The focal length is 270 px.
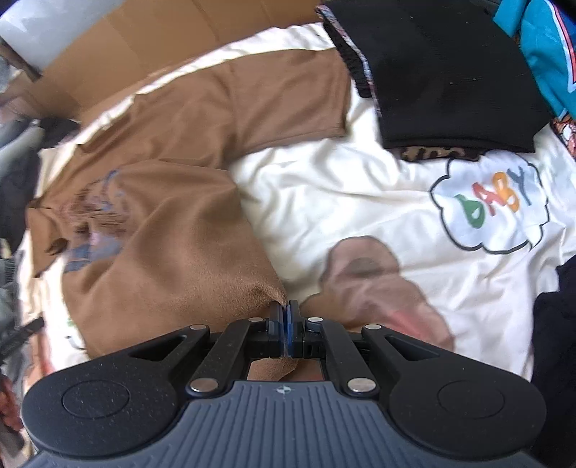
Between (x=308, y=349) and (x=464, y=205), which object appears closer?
(x=308, y=349)

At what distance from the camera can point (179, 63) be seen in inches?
18.48

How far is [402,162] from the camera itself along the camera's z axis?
25.6cm

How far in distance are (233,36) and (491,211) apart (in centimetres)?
54.9

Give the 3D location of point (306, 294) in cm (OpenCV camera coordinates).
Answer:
(1.8, 4.6, 24.8)

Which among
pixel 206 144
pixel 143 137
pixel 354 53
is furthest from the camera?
pixel 143 137

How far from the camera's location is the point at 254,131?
315mm

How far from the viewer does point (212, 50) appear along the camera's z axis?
44.5cm

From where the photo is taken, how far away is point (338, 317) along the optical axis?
0.23 m

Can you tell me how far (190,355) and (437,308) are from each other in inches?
8.71

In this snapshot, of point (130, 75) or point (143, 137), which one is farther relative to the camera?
point (130, 75)

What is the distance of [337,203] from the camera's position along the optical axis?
0.27 metres

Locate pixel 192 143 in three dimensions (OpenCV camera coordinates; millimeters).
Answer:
(-129, -138, 329)

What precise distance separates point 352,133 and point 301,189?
0.09 m

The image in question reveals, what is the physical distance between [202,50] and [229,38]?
6.9cm

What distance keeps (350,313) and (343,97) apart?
25.5 cm

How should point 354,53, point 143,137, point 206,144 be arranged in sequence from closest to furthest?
point 354,53
point 206,144
point 143,137

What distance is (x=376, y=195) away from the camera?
255 millimetres

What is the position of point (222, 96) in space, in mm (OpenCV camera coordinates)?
(-99, -227, 354)

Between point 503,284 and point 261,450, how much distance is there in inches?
10.59

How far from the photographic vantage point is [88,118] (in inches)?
21.23

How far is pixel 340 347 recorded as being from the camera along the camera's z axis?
76mm
